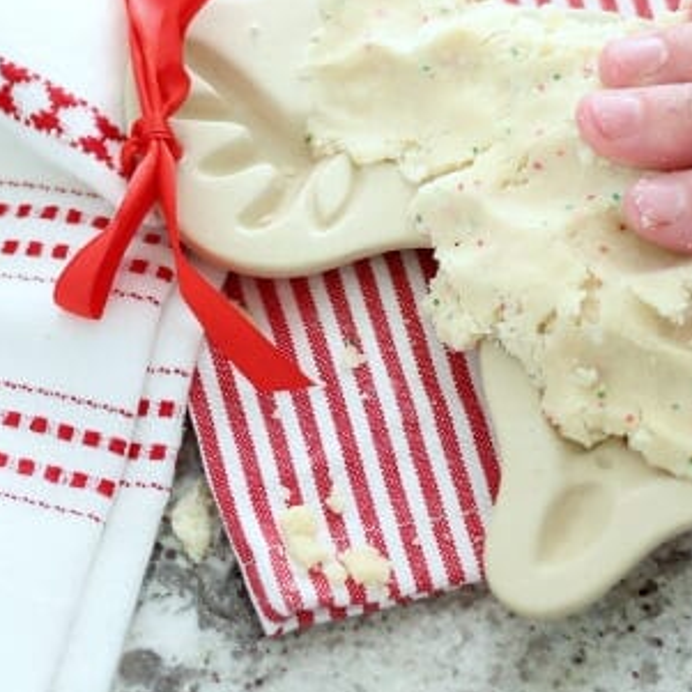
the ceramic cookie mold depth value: 565 millimetres
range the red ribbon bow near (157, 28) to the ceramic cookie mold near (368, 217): 58 millimetres
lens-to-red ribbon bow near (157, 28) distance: 571 millimetres
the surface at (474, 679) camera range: 551 millimetres
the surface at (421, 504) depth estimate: 558 millimetres
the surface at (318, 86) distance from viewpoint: 575 millimetres
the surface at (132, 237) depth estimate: 563 millimetres
